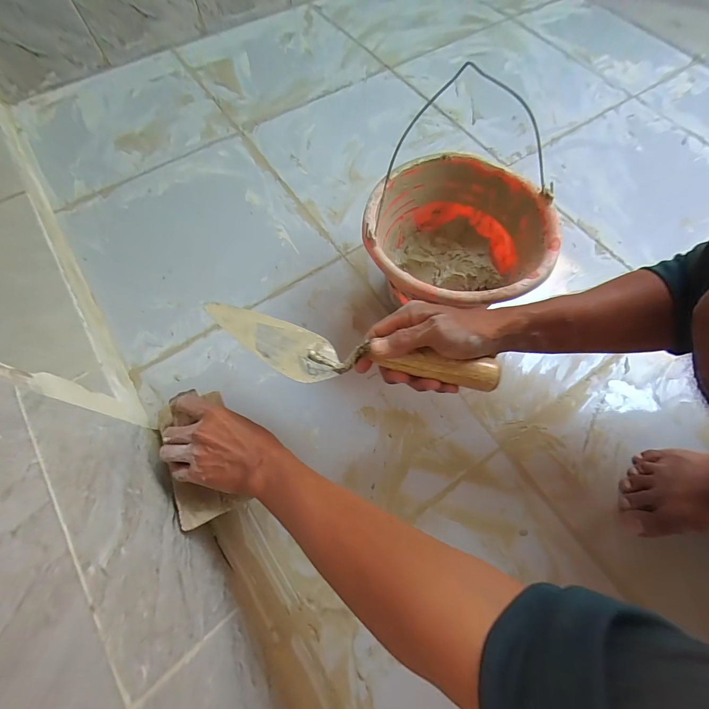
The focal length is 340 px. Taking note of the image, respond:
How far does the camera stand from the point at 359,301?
1.872 feet

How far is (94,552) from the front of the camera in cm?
25.1

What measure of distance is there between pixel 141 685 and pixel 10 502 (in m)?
0.144

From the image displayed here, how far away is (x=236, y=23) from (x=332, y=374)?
117.0 centimetres

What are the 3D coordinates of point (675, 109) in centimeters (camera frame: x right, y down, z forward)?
(70.5, -53.8, 75.4)

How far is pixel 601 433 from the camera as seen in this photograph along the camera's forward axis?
487 mm

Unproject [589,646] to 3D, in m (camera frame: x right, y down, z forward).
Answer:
(0.100, 0.124, 0.146)

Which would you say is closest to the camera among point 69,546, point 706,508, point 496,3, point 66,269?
point 69,546

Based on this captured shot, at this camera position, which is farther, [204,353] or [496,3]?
[496,3]

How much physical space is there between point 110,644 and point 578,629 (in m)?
0.272

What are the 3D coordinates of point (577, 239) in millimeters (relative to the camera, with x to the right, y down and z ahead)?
(398, -206, 612)

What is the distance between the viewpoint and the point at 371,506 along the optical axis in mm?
280

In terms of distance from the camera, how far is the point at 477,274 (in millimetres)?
511

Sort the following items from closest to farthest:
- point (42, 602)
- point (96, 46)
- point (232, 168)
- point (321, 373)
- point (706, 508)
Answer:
point (42, 602) < point (321, 373) < point (706, 508) < point (232, 168) < point (96, 46)

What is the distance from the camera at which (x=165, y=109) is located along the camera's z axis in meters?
0.774

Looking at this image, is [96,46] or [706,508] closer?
[706,508]

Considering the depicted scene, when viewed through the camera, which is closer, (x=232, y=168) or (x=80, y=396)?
(x=80, y=396)

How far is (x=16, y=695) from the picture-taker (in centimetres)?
16.0

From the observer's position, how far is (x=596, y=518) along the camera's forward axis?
0.442 metres

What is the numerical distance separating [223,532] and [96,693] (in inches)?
9.60

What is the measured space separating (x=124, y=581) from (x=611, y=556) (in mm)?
528

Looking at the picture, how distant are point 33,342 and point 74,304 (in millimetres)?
73

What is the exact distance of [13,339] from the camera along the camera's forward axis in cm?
47.6
